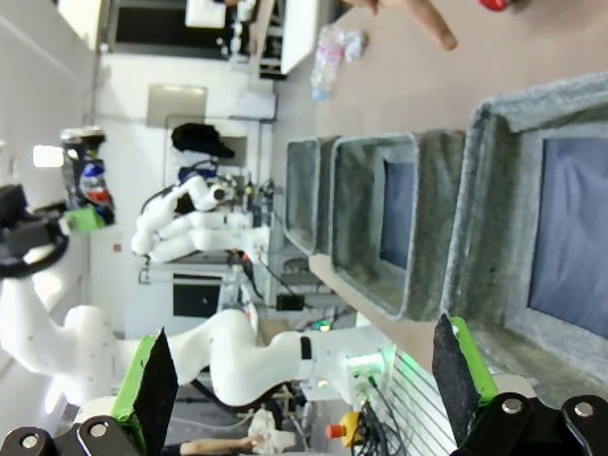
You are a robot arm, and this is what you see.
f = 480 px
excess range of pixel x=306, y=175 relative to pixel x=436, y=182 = 62.2 centimeters.
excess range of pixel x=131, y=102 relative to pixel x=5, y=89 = 282.0 centimeters.
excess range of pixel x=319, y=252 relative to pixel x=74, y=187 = 38.7 centimeters.
